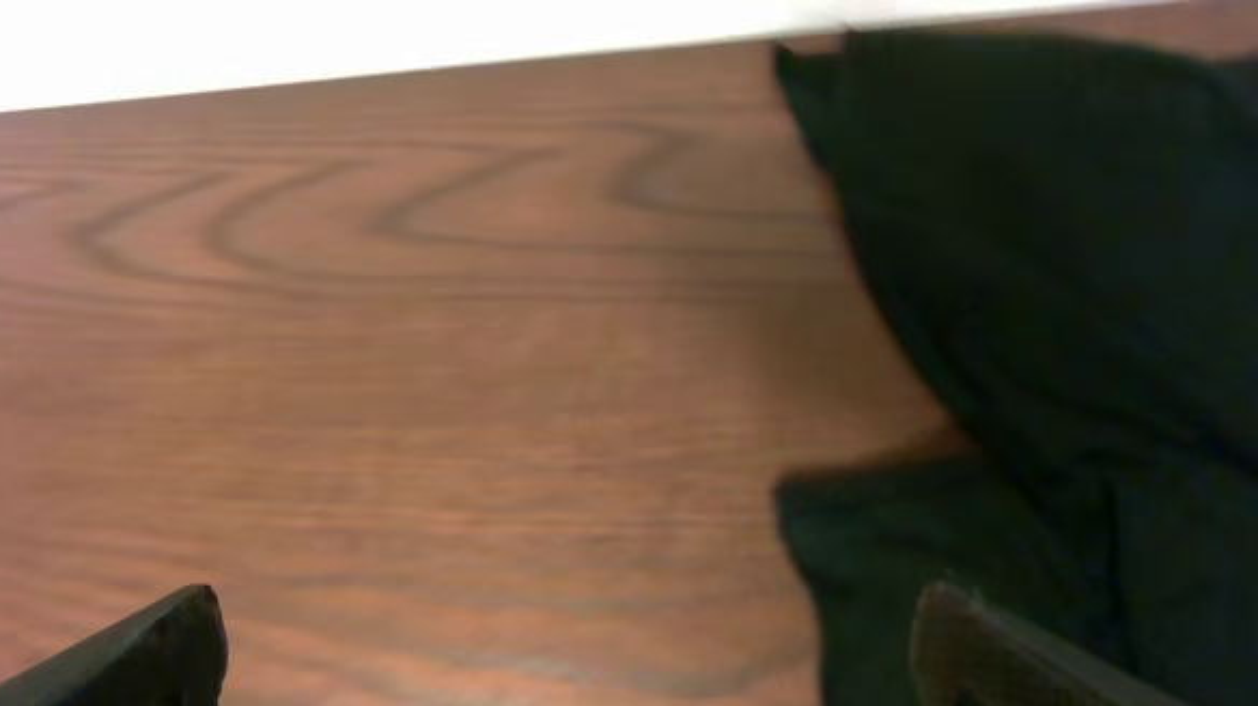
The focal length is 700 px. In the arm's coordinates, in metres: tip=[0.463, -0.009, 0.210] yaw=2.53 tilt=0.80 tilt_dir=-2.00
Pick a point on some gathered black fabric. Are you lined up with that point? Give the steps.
Gathered black fabric: at (1039, 160)
Going straight down, the gripper lands at: (658, 645)
Error right in the picture ≈ 0.188 m
Error up in the picture ≈ 0.214 m
Picture right, in the arm's axes = (cos(yaw), sin(yaw)) = (cos(2.53), sin(2.53)) = (-0.819, 0.574)
Picture up, in the arm's axes = (-sin(yaw), cos(yaw)) = (-0.574, -0.819)
Move = error right × picture right + error up × picture up = 0.188 × (-0.819, 0.574) + 0.214 × (-0.574, -0.819) = (-0.277, -0.067) m
Goal = tip + move = (0.463, -0.009) + (-0.277, -0.067) = (0.186, -0.076) m
Distance to move = √((-0.277)² + (-0.067)²) = 0.285 m
Lined up (within 0.02 m)? 0.285 ≥ 0.02, so no
